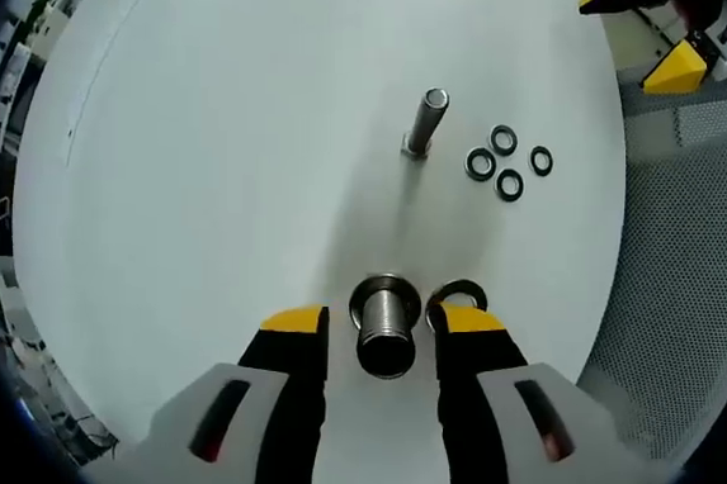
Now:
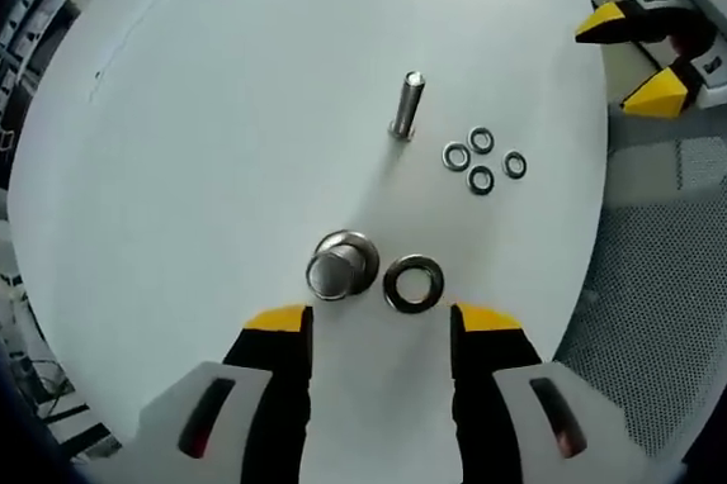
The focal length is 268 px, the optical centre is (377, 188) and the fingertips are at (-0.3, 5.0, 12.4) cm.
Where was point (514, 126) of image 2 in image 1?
[529, 117]
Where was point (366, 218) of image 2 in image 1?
[396, 251]
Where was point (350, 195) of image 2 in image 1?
[374, 229]
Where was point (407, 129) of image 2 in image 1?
[424, 146]
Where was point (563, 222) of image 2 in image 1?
[593, 213]
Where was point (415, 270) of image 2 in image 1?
[457, 295]
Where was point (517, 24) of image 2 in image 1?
[510, 0]
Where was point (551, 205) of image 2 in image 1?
[579, 198]
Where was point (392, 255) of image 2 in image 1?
[431, 284]
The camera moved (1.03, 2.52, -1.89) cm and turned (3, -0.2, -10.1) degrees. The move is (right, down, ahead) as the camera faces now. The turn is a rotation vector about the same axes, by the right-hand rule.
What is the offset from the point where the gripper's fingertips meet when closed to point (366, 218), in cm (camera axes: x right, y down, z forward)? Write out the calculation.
Match in image 1: (396, 251)
Lens distortion: small
With the camera's turn undone = (396, 251) rotated by (-3, 0.2, 10.1) degrees = (384, 268)
Parallax in y = 268 - 218 = 50 px
Pixels from centre = 268 - 188 = 80 px
Depth = (focal length · move down - pixels from centre · move ahead) / parallax = (268 · 2.52 - 80 · (-1.89)) / 50 = (675.36 - (-151.2)) / 50 = 826.56 / 50 = 16.5 cm
Right of the camera = (x - centre x) · depth / focal length = (366 - 377) · 16.5 / 268 = -0.7 cm
Down from the camera = (y - centre y) · depth / focal length = (218 - 188) · 16.5 / 268 = 1.8 cm
From the fingertips = (right, down, depth) - fingertips = (-0.7, 1.8, 16.5) - (-0.3, 5.0, 12.4) = (-0.4, -3.2, 4.1) cm
Would the fingertips close on that exact spot? no
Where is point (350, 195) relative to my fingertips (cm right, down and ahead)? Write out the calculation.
Match in image 1: (374, 229)
Lens distortion: small
With the camera's turn undone = (374, 229) rotated by (-3, 0.2, 10.1) degrees = (366, 242)
Parallax in y = 242 - 195 = 47 px
Pixels from centre = 242 - 188 = 54 px
Depth = (focal length · move down - pixels from centre · move ahead) / parallax = (268 · 2.52 - 54 · (-1.89)) / 47 = (675.36 - (-102.06)) / 47 = 777.42 / 47 = 16.5 cm
Right of the camera = (x - centre x) · depth / focal length = (350 - 377) · 16.5 / 268 = -1.7 cm
Down from the camera = (y - centre y) · depth / focal length = (195 - 188) · 16.5 / 268 = 0.4 cm
From the fingertips = (right, down, depth) - fingertips = (-1.7, 0.4, 16.5) - (-0.3, 5.0, 12.4) = (-1.4, -4.6, 4.1) cm
Would the fingertips close on that exact spot? no
